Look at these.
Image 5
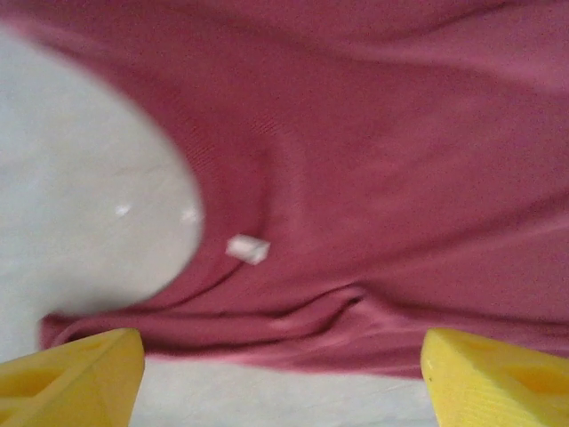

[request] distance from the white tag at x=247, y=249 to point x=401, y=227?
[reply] 91 millimetres or so.
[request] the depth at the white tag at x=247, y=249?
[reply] Estimated at 204 millimetres.
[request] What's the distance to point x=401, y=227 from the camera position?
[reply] About 204 millimetres from the camera.
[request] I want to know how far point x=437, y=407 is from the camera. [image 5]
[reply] 86 millimetres or so.
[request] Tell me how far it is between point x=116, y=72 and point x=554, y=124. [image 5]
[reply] That's roughly 218 millimetres.
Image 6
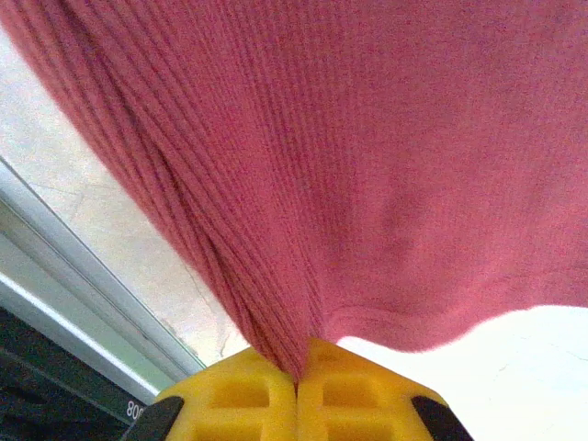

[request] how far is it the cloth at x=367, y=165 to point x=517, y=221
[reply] It comes to 49 millimetres.
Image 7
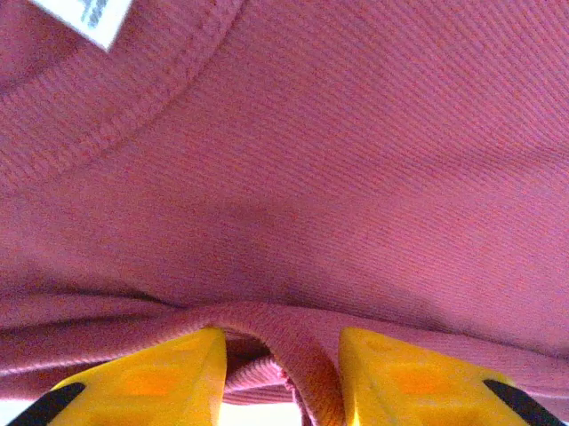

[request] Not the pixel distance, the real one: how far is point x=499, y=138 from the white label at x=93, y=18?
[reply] ~115 millimetres
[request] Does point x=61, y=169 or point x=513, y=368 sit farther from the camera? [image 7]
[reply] The farther one is point x=513, y=368.
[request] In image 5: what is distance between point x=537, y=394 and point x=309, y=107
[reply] About 138 millimetres.
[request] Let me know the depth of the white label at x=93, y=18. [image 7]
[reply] The depth is 67 millimetres.
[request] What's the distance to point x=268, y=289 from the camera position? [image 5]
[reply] About 219 millimetres from the camera.
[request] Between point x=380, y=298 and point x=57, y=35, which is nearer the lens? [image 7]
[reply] Point x=57, y=35, by the look of it.
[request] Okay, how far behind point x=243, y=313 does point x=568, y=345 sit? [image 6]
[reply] 70 millimetres more distance.
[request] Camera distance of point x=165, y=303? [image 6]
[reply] Point x=165, y=303 sits about 105 millimetres away.
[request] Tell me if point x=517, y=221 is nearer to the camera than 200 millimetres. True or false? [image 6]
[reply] true
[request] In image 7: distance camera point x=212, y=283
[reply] It's about 113 millimetres away.
